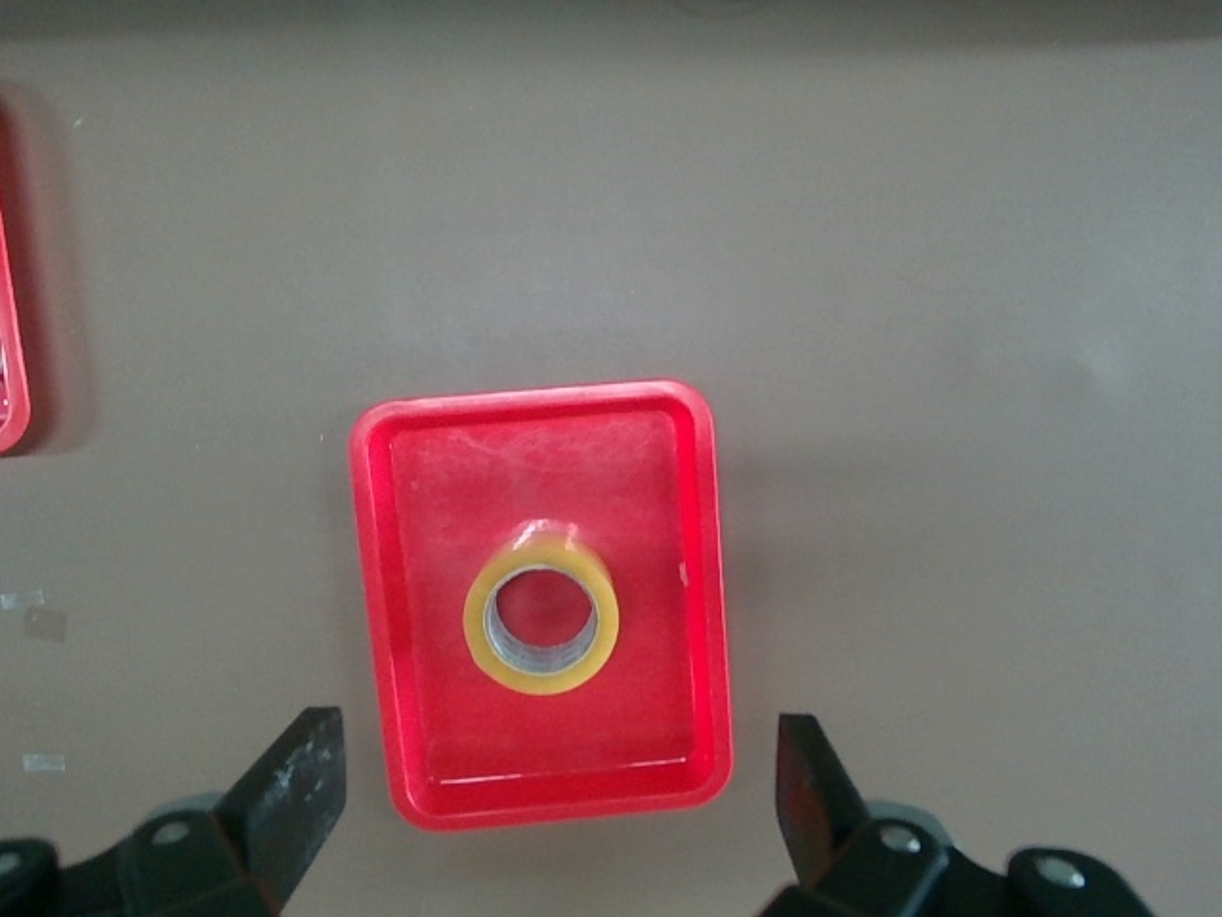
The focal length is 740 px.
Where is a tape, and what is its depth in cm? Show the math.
Pixel: (524, 667)
Edge pixels: (541, 532), (541, 694)
Span in pixels = 694 - 532 = 162 px
Physical span ≈ 12.0 cm
Distance from the camera = focal length × physical span / span in pixels = 740 × 12.0 / 162 = 54.8 cm
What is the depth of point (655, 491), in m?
0.583
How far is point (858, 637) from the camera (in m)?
0.605
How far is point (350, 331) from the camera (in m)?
0.560
